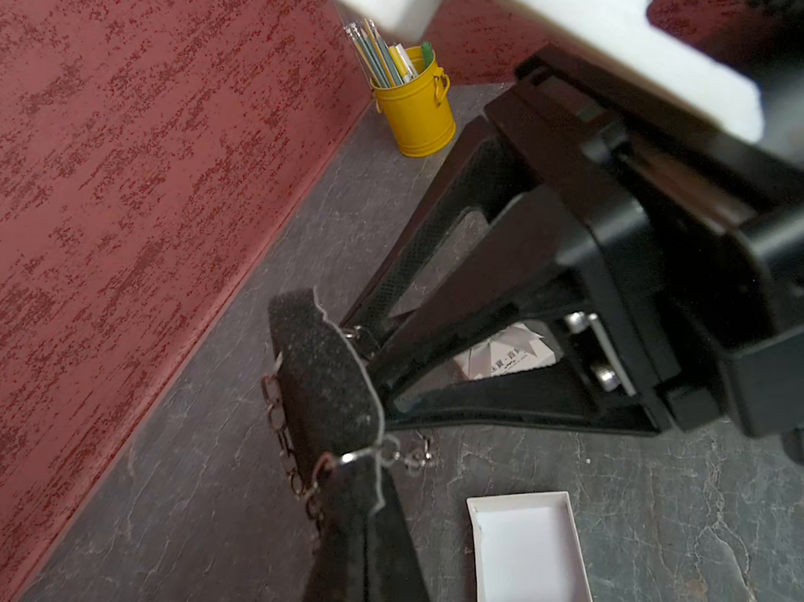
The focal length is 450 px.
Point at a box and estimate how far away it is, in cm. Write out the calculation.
Location: (530, 567)
Edge pixels: (476, 570), (583, 561)
Span in the image = √((583 - 476)² + (570 - 561)²) = 107 px
Real span ≈ 7.4 cm
Depth = focal length × real span / span in the image = 450 × 7.4 / 107 = 31.1 cm
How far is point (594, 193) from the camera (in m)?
0.09
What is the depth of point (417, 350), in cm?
10.8
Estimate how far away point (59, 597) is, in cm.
46.6
